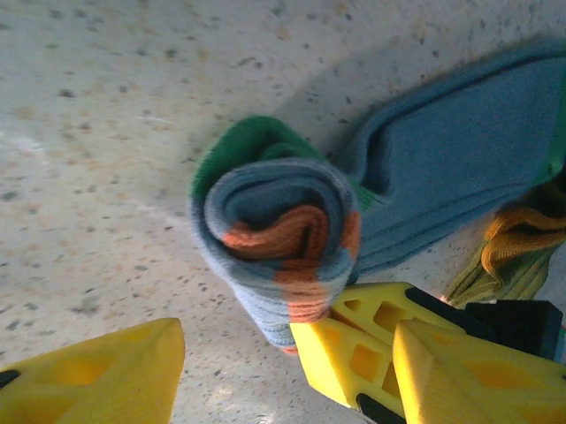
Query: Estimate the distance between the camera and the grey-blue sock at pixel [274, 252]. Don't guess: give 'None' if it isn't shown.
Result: 4.0 inches
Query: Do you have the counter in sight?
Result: yes
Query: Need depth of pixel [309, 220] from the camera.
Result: 4.0 inches
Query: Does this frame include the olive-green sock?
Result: yes
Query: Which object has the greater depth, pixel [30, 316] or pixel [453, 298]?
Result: pixel [453, 298]
